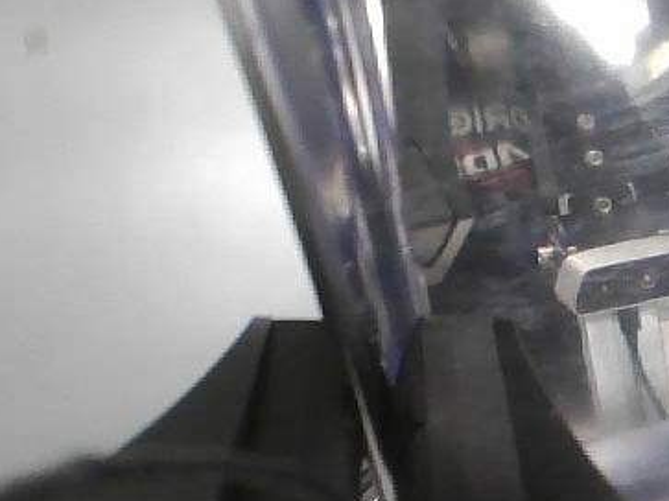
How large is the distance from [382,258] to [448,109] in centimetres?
8.8

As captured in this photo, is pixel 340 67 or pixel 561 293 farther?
pixel 561 293

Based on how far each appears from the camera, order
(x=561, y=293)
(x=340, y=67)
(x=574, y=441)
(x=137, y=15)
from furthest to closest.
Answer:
1. (x=137, y=15)
2. (x=561, y=293)
3. (x=340, y=67)
4. (x=574, y=441)

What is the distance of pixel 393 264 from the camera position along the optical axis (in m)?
0.13

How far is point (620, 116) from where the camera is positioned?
0.683ft

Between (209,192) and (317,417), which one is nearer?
(317,417)

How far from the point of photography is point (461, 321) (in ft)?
0.38

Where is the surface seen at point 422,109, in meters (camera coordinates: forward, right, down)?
(0.197, 0.019, -0.031)

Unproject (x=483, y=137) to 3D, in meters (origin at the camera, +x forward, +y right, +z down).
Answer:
(0.209, 0.035, -0.026)

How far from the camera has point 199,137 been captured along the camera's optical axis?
113.0 cm

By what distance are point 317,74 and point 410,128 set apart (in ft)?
0.25

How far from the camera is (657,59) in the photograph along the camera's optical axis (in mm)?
213

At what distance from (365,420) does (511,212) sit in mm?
125

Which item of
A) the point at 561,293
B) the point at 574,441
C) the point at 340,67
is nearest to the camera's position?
the point at 574,441

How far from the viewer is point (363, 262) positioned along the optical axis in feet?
0.37

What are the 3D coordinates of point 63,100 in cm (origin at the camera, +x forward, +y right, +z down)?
(110.9, -32.9, -18.3)

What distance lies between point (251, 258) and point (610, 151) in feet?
3.24

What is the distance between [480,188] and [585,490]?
0.14 metres

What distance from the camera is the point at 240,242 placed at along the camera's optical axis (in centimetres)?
117.1

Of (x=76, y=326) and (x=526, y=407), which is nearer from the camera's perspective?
(x=526, y=407)

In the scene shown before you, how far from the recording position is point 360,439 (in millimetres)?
100

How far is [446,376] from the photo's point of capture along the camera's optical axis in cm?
10.2

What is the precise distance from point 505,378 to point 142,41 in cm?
107.1
